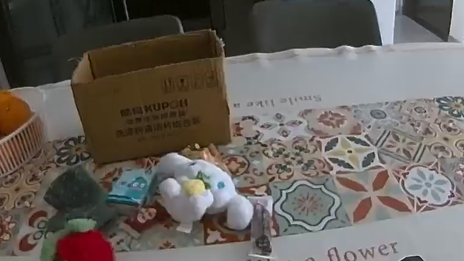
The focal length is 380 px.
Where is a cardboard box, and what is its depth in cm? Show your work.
Position in the image: (145, 97)
Opposite edges: (78, 110), (225, 84)
Size in pixels = sqrt((225 - 78)^2 + (110 - 84)^2) = 149 px
Actual size ≈ 22.5 cm
Depth = focal length * actual size / size in pixels = 380 * 22.5 / 149 = 57.4 cm
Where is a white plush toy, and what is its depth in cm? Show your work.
Position in the image: (193, 188)
Opposite edges: (158, 193), (235, 191)
Size in pixels = sqrt((235 - 158)^2 + (193 - 191)^2) = 77 px
Actual size ≈ 9.5 cm
Depth = focal length * actual size / size in pixels = 380 * 9.5 / 77 = 46.9 cm
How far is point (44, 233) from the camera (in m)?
0.48
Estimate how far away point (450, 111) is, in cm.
64.0
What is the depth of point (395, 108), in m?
0.67
